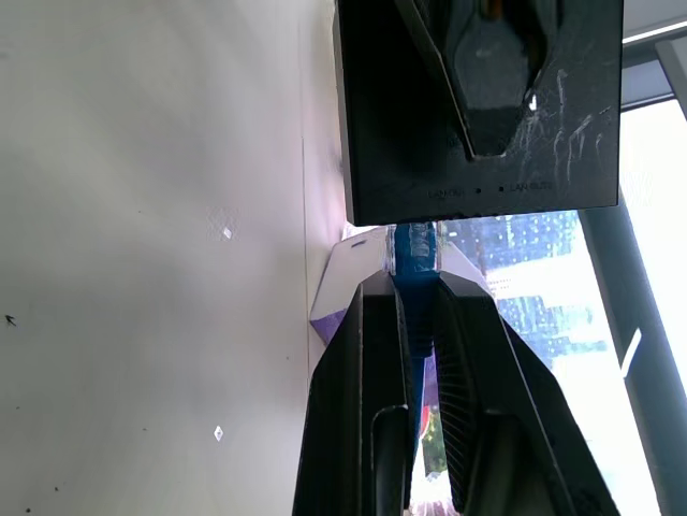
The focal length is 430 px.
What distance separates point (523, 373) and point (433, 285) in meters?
0.027

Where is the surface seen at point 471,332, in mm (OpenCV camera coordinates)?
(22, 12, 68)

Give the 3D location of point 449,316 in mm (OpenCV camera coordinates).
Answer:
(20, 10, 74)

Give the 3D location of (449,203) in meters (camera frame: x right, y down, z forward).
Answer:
(0.021, -0.010, 0.079)

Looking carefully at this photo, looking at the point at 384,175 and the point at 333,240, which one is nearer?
the point at 384,175

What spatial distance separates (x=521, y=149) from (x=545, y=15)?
0.022 metres

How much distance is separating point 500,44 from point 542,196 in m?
0.028

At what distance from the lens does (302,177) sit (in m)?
0.328

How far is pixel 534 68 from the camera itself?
7.0cm

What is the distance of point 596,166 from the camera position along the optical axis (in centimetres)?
7.8

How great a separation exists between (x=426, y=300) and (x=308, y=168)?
27.5 centimetres

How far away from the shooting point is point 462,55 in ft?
0.222

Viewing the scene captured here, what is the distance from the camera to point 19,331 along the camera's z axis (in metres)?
0.094

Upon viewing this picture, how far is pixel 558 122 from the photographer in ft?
0.250

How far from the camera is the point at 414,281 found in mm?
87

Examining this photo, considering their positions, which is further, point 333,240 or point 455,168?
point 333,240

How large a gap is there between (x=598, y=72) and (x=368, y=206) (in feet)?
0.161

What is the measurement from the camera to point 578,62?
0.075 m

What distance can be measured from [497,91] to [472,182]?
1.6 centimetres

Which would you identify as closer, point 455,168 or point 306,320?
point 455,168

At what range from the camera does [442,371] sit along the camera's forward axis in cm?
7.4
